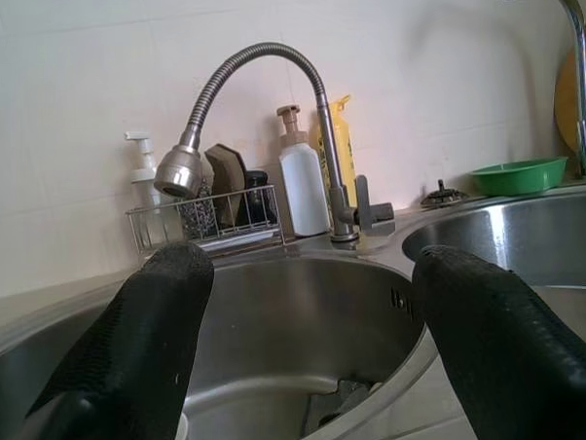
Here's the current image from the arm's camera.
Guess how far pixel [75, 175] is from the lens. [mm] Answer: 566 mm or so.
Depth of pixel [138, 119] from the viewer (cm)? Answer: Maybe 57.9 cm.
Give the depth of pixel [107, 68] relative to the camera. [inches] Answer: Roughly 22.3 in.
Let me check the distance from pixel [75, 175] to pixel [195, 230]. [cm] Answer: I get 19.4 cm.
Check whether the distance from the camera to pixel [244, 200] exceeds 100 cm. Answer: nope
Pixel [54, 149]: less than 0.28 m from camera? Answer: nope
